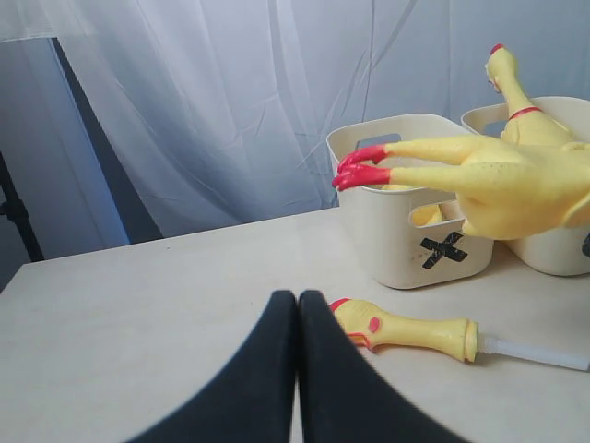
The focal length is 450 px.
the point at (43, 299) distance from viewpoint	66.8 centimetres
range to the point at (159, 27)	80.0 centimetres
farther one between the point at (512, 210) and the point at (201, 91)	The point at (201, 91)
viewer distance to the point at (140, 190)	104.8 centimetres
